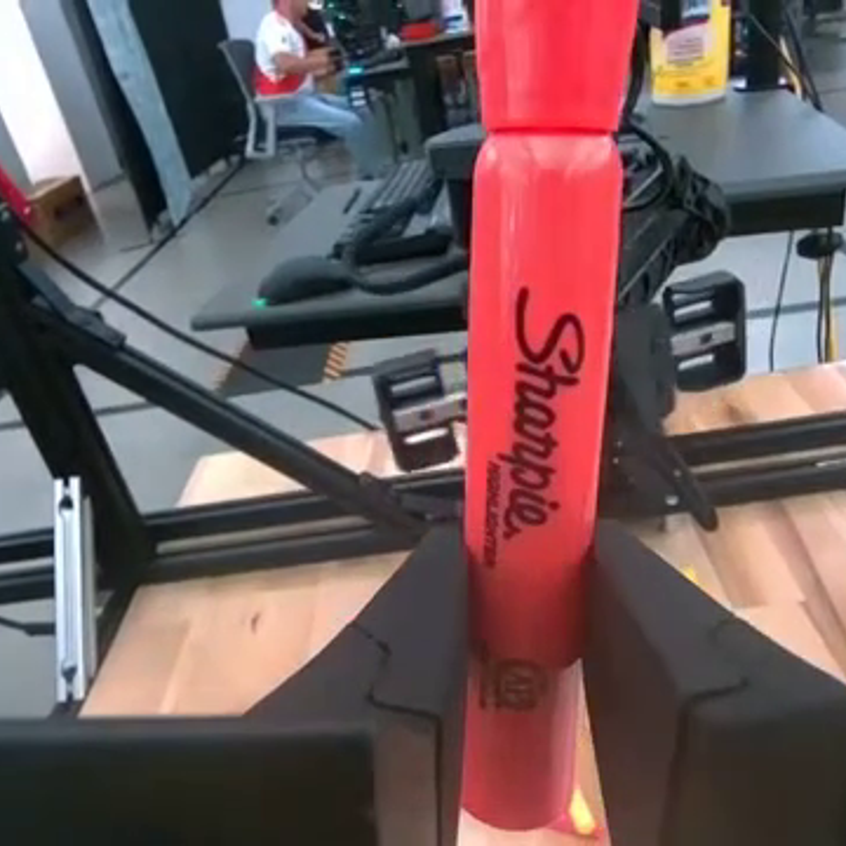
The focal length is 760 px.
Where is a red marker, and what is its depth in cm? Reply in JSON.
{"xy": [551, 45], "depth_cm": 7.7}
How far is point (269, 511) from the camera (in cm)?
62.9
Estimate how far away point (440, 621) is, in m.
0.074
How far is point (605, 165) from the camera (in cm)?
8.1
